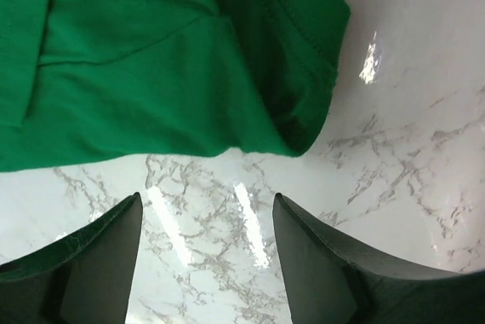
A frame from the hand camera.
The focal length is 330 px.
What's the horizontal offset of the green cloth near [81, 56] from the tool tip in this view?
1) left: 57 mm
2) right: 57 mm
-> 1
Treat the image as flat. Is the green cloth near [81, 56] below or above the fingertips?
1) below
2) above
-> 2
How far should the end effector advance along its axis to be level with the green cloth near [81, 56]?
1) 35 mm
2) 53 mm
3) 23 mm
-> 2
